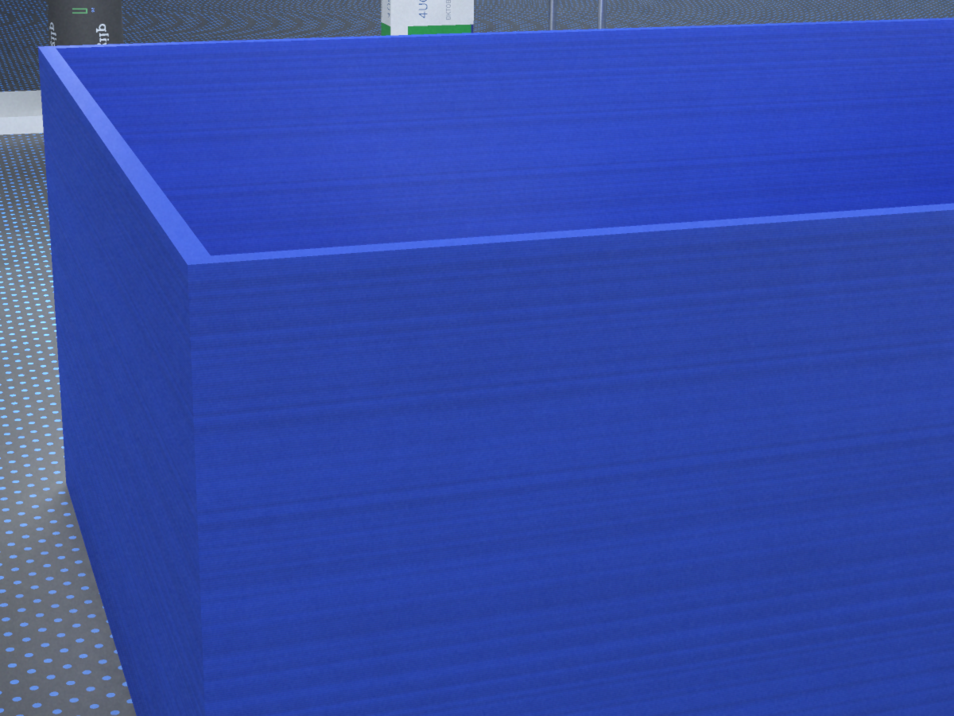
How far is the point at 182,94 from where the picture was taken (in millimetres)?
825

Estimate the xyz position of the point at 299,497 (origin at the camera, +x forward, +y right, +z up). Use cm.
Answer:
(47.6, -4.9, -3.9)

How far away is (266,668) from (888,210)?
0.745 feet

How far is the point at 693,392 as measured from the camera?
507 millimetres

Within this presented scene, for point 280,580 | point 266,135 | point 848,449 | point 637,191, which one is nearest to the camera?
point 280,580

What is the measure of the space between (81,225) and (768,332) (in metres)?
0.31

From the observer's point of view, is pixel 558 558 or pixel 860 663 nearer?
pixel 558 558

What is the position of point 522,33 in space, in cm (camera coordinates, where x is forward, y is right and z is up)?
(87.2, 2.3, 16.4)

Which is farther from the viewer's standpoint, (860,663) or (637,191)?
(637,191)

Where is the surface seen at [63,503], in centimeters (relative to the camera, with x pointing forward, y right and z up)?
(84.8, -20.4, -7.2)

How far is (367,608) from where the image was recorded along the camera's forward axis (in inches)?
19.43

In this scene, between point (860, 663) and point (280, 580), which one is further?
point (860, 663)

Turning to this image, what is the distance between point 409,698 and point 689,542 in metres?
0.10

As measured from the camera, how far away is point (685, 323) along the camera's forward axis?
49.9 centimetres

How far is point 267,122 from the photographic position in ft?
2.77

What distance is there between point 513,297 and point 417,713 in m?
0.13

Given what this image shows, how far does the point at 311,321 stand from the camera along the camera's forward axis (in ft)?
1.51

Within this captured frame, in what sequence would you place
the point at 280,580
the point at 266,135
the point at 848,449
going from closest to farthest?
the point at 280,580 → the point at 848,449 → the point at 266,135

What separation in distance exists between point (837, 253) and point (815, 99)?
1.476ft

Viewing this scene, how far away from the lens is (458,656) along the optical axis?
508mm

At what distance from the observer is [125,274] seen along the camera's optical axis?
1.869 ft

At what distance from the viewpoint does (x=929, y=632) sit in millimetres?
565

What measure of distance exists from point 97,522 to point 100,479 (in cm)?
3.6
